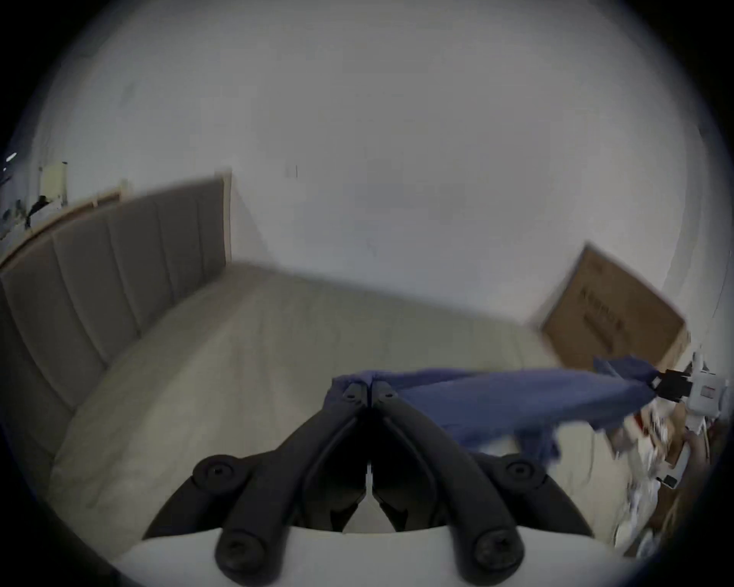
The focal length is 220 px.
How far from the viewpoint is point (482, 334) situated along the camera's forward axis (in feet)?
2.32

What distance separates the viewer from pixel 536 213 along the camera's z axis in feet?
2.00

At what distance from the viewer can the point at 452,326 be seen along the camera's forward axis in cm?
71.1

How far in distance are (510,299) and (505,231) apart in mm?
306

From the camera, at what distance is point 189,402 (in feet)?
0.95

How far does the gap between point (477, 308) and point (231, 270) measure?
1.00 m

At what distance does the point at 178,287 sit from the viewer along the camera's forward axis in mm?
508

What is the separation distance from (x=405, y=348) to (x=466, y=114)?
0.75m

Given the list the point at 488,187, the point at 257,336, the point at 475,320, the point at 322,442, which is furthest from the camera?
the point at 475,320

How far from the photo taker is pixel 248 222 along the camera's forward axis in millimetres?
732

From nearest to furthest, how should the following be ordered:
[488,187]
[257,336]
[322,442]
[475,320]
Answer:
1. [322,442]
2. [257,336]
3. [488,187]
4. [475,320]

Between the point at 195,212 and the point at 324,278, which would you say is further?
the point at 324,278

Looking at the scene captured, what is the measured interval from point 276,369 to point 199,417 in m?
0.20

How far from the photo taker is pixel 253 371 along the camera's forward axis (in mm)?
404

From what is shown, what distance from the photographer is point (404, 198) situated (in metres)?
0.65

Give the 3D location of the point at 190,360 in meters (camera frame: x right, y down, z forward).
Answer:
(-0.398, 0.149, 0.367)

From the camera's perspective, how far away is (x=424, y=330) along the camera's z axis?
66.2 centimetres

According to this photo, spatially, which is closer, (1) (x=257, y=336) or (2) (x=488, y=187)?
(1) (x=257, y=336)

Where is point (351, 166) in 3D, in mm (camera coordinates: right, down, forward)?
(-51, -409, 614)

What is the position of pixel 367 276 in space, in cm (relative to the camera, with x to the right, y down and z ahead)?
(0.1, -6.6, 80.7)

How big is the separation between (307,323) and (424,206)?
514 millimetres

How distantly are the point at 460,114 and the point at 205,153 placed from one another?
94.3 cm

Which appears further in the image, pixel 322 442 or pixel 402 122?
pixel 402 122
